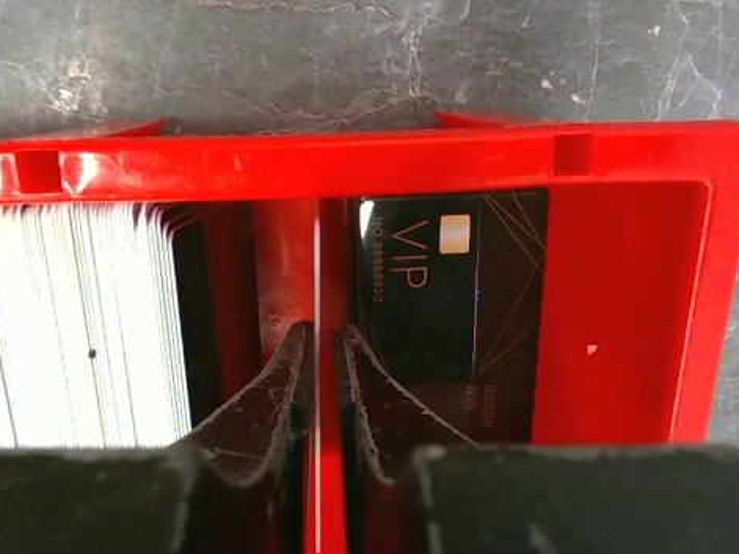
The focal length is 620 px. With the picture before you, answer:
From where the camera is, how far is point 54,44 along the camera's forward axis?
160mm

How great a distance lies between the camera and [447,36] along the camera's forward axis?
17.5 centimetres

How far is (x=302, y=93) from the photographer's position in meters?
0.173

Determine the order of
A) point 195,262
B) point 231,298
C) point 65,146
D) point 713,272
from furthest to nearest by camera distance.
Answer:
point 231,298 > point 195,262 > point 713,272 > point 65,146

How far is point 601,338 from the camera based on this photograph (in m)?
0.151

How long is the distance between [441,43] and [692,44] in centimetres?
7.6

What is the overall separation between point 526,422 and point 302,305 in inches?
2.98

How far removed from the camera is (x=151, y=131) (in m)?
0.162

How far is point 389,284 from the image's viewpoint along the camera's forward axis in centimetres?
16.7

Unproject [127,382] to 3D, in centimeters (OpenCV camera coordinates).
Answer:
(-5.3, 2.3, 13.2)

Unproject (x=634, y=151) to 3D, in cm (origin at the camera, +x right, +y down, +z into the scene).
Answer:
(4.3, -2.0, 10.2)

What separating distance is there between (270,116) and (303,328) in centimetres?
6.7

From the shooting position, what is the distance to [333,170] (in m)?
0.098

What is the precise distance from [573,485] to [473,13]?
0.165m

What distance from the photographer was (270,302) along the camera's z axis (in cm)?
18.6

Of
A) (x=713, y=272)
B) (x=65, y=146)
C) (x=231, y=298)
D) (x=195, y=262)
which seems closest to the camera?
(x=65, y=146)

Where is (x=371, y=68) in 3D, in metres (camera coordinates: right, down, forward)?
(0.000, -0.059, 0.174)

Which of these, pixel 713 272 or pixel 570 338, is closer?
pixel 713 272

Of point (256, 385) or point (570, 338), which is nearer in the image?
point (256, 385)

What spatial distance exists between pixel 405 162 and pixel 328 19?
0.294 feet

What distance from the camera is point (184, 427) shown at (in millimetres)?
137

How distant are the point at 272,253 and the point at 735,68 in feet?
0.492
